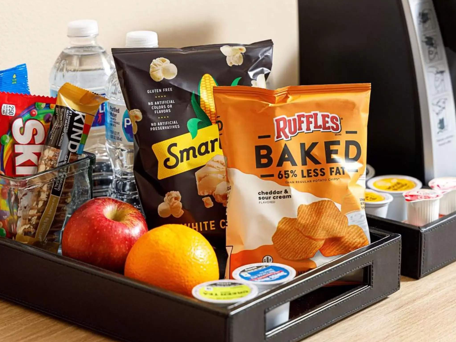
Prompt: Test: the orange chip bag at (293,172) width greater than 8.4 cm? Format: JSON
Response: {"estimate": true}

Prompt: Say the depth of the smartfood popcorn bag at (183,126). Give it in centimeters. Format: JSON
Response: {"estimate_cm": 113.3}

Prompt: What's the z-distance of the red candy wrapper at (11,154) from the camera? Give it in centimeters. Format: JSON
Response: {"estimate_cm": 111.1}

Prompt: What's the range from the camera to the water bottle at (123,130)? Give it in centimeters. Format: JSON
Response: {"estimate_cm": 117.2}

Prompt: Can you tell how far the orange chip bag at (293,172) is from the camera? Give it in centimeters. Format: JSON
Response: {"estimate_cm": 107.2}

